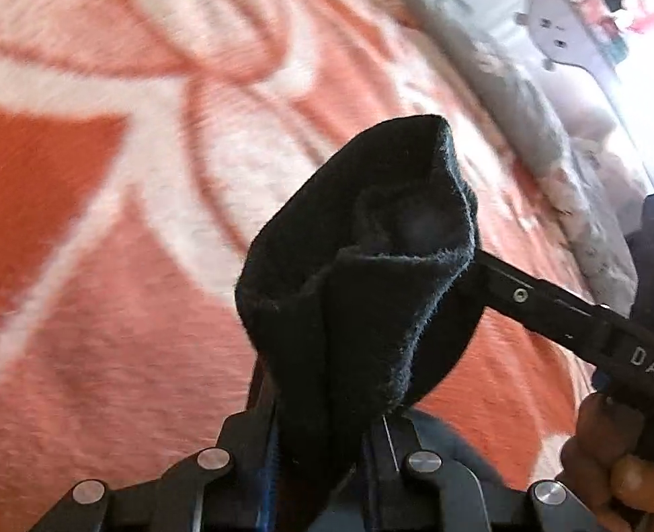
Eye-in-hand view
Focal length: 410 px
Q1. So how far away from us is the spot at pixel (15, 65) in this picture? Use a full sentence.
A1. The depth at the spot at pixel (15, 65) is 7.4 inches.

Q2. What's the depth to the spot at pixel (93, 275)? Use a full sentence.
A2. The distance from the camera to the spot at pixel (93, 275) is 7.3 inches.

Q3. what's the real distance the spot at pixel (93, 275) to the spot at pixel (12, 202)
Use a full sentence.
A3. As the crow flies, the spot at pixel (93, 275) to the spot at pixel (12, 202) is 2.4 inches.

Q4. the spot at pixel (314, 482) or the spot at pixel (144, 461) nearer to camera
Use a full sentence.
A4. Between the spot at pixel (314, 482) and the spot at pixel (144, 461), the lens is nearest to the spot at pixel (314, 482).

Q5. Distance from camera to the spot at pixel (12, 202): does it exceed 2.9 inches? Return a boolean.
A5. True

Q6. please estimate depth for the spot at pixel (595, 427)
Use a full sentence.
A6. From the viewpoint of this photo, the spot at pixel (595, 427) is 6.1 inches away.

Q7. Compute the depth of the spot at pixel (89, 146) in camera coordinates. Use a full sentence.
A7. The camera is separated from the spot at pixel (89, 146) by 8.3 inches.

